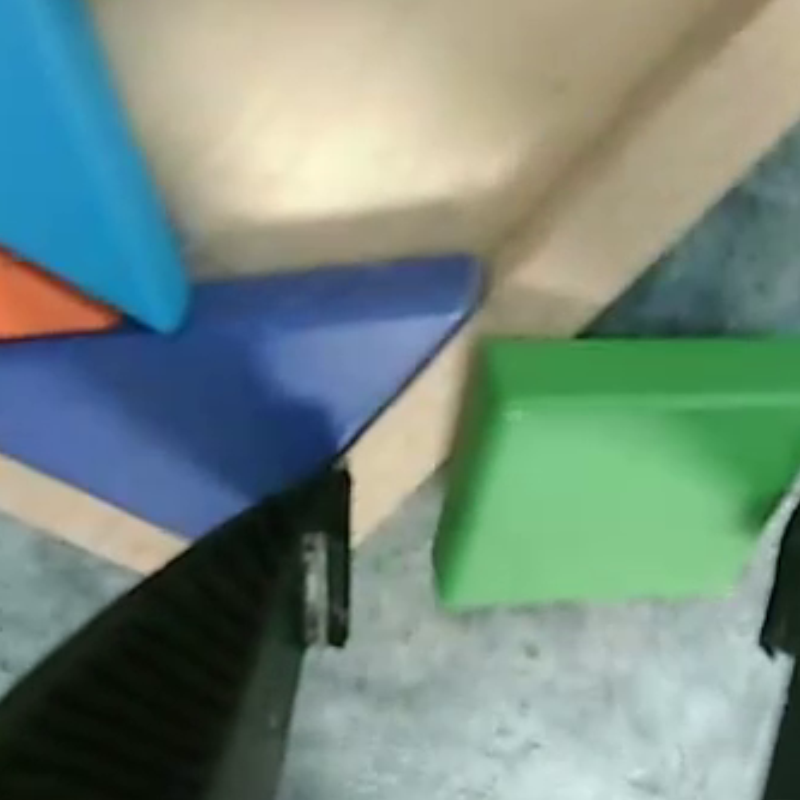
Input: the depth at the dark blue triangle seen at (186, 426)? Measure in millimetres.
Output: I'd say 113 millimetres.
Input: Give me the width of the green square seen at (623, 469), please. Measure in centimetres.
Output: 3.5 centimetres wide.
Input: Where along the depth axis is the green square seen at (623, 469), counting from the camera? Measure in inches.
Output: Depth: 4.1 inches.
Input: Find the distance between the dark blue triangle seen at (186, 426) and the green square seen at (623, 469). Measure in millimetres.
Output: About 45 millimetres, straight-line.
